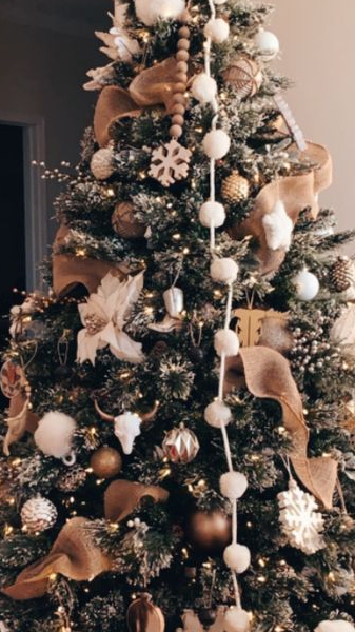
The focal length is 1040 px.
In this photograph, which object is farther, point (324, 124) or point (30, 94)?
point (30, 94)

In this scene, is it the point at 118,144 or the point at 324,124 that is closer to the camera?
the point at 118,144

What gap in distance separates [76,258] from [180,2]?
1.88ft

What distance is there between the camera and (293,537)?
2003 mm

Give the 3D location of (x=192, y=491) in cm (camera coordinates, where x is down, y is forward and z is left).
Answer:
(35, 204, -3)

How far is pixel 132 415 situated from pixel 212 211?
17.1 inches

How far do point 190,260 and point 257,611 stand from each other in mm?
707

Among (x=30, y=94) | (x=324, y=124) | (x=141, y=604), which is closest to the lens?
(x=141, y=604)

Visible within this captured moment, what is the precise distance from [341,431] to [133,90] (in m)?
0.83

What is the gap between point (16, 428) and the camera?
90.2 inches

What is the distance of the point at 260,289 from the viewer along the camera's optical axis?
2135 millimetres

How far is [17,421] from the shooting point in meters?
2.28

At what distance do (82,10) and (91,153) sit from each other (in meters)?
3.95

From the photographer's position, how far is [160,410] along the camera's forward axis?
210 centimetres

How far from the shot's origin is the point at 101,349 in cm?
219

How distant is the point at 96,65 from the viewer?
21.6 ft

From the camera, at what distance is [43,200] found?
6.33 m

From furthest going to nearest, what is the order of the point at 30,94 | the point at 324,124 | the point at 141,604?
the point at 30,94, the point at 324,124, the point at 141,604

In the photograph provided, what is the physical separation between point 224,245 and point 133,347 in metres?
0.27

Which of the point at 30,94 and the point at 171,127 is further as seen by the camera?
the point at 30,94

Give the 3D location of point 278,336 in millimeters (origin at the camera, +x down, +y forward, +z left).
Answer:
(43, 2148, -205)

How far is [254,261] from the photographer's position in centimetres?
215

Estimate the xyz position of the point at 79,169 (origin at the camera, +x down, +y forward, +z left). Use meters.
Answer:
(-0.32, 2.31, 0.22)
